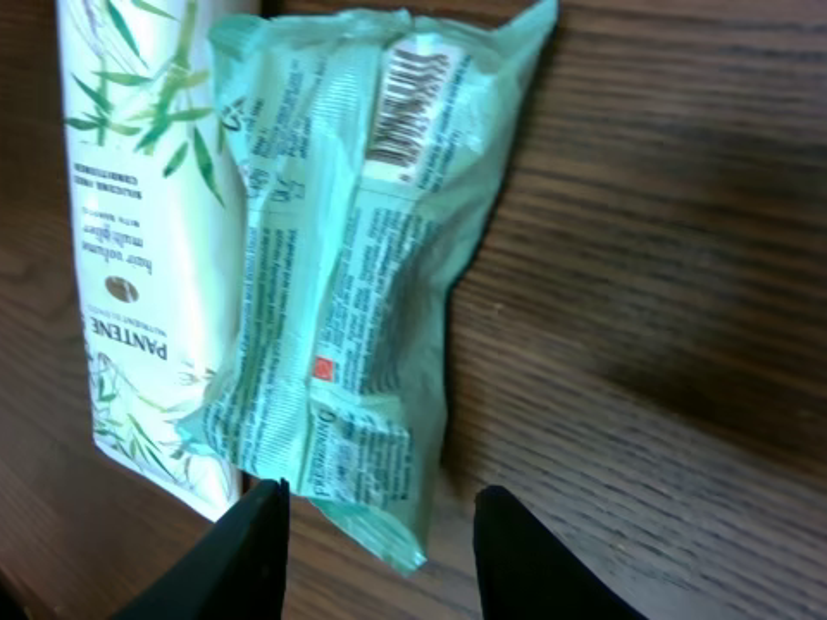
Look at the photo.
Whether the white packet located at column 155, row 200 is to the gripper's right. Answer yes or no.
No

As the gripper's camera sees it, which way, up or down, to aim at the white packet located at column 155, row 200?
Up

If we only count the gripper's forward direction, how far is the white packet located at column 155, row 200 from the fingertips?
7.6 centimeters

